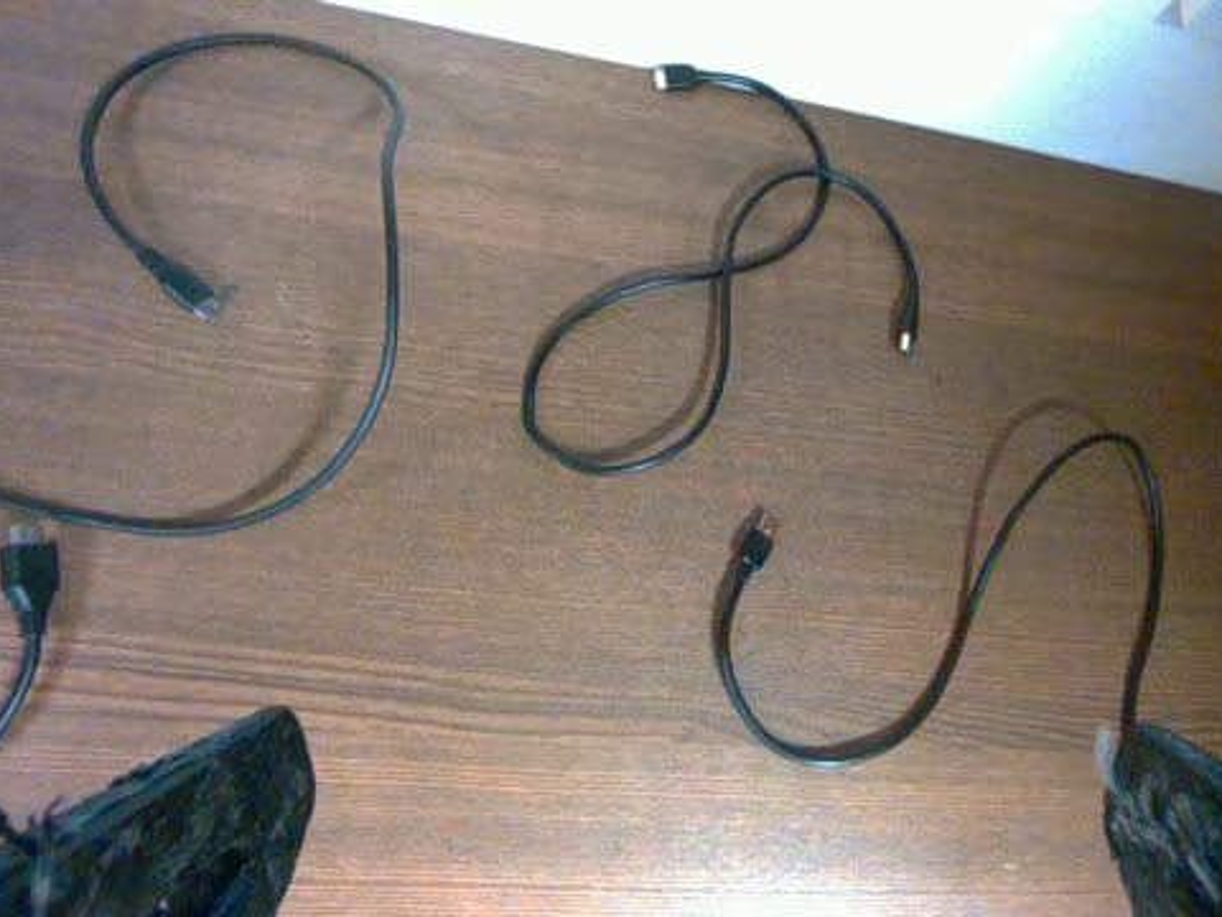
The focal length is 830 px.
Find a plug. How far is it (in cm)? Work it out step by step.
Pixel: (29, 559)
Opposite edges: (29, 526), (29, 635)
Size in pixels = 635 − 526 = 109 px
Actual size ≈ 5.2 cm
Distance from the camera = focal length × actual size / size in pixels = 830 × 5.2 / 109 = 39.6 cm
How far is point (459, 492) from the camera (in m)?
0.44
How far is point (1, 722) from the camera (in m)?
0.36
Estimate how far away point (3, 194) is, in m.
0.43
